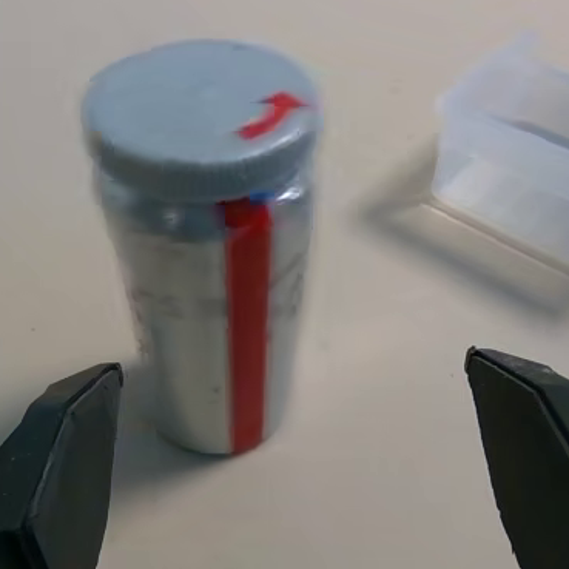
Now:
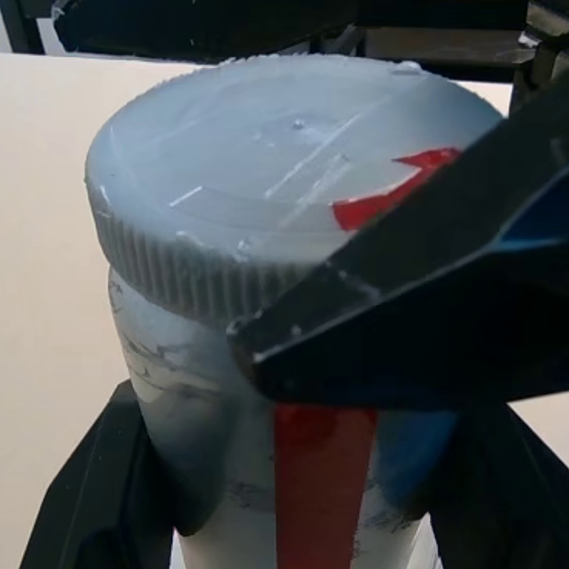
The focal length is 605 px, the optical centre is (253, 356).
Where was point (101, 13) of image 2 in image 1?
out of view
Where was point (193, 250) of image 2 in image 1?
moved
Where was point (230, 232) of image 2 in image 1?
moved
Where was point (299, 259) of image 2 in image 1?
moved
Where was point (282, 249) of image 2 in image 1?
moved
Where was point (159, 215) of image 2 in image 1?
moved
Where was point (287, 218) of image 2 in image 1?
moved
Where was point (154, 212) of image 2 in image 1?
moved
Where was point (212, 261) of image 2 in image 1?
moved
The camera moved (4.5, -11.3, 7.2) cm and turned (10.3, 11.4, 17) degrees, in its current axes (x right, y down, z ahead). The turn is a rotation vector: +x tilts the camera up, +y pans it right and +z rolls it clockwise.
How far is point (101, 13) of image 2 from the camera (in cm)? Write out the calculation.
Match in image 1: out of view, so can't triangulate
Estimated depth ≈ 10.0 cm
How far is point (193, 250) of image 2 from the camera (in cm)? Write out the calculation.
Match in image 1: it moved, so can't triangulate
Estimated depth ≈ 6.4 cm
